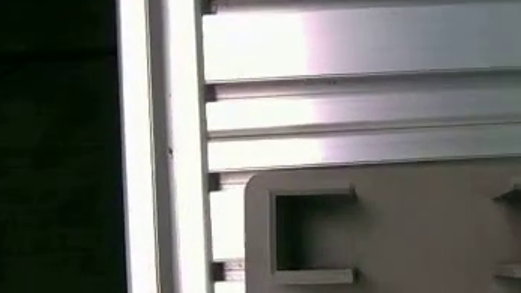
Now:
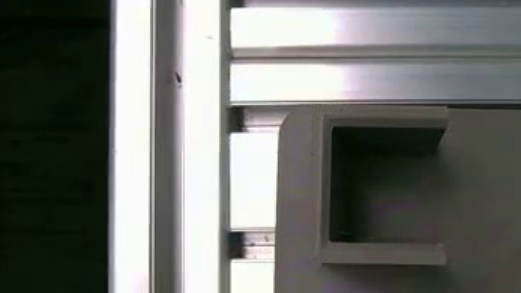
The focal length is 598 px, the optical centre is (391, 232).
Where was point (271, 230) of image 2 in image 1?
[242, 260]
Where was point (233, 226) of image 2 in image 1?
[215, 258]
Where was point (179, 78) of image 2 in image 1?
[171, 151]
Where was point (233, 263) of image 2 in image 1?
[216, 285]
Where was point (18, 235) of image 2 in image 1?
[19, 255]
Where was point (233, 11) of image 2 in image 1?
[208, 104]
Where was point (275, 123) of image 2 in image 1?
[242, 182]
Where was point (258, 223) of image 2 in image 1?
[233, 255]
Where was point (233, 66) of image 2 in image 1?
[210, 144]
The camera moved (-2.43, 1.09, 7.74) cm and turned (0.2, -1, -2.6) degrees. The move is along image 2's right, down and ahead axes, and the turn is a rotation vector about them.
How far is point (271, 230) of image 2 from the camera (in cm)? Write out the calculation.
Same point in image 1: (242, 260)
Lens distortion: small
Without the rotation = (242, 260) rotated by (-0.2, 1, 2.6) degrees = (252, 255)
Parallax in y = 255 - 230 = 25 px
Pixels from centre = 255 - 232 = 23 px
Depth = (focal length * move down - pixels from centre * move ahead) / parallax = (598 * 1.09 - 23 * 7.74) / 25 = (651.82 - 178.02) / 25 = 473.8 / 25 = 19.0 cm
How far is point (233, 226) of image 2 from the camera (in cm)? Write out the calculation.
Same point in image 1: (215, 258)
Lens distortion: small
Without the rotation = (215, 258) rotated by (-0.2, 1, 2.6) degrees = (225, 252)
Parallax in y = 252 - 226 = 26 px
Pixels from centre = 252 - 232 = 20 px
Depth = (focal length * move down - pixels from centre * move ahead) / parallax = (598 * 1.09 - 20 * 7.74) / 26 = (651.82 - 154.8) / 26 = 497.02 / 26 = 19.1 cm
